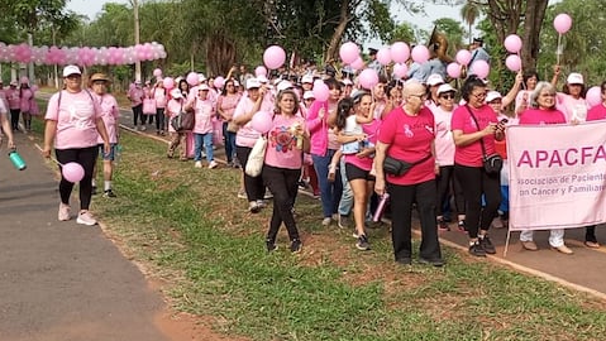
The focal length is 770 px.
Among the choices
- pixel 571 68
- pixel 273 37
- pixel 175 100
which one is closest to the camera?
pixel 175 100

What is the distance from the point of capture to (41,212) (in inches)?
374

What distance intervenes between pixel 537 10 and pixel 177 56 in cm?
3927

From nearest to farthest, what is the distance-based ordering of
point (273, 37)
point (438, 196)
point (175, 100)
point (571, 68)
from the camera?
point (438, 196) → point (175, 100) → point (273, 37) → point (571, 68)

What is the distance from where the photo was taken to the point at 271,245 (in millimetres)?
7461

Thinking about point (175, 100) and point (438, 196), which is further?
point (175, 100)

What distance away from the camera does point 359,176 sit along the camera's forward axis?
7.50 metres

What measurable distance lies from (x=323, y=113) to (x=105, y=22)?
197ft

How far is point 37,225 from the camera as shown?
874cm

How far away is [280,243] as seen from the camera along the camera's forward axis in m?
7.73

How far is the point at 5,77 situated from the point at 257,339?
77104mm

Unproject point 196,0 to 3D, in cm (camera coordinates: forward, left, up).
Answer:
(3565, 492, 790)

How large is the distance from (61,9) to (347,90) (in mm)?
11960

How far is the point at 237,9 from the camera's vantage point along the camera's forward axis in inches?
1096

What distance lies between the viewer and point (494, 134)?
23.4ft

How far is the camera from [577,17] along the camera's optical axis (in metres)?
44.9

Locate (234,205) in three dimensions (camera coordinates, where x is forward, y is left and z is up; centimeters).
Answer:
(967, 84, -43)

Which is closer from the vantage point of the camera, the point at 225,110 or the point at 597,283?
the point at 597,283

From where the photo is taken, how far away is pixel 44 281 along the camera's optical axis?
6549mm

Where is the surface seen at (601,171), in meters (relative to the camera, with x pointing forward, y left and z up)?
(7.43, -2.96, -0.01)

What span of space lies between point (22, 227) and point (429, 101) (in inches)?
187

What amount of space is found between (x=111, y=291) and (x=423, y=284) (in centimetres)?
248

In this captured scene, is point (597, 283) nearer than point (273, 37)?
Yes
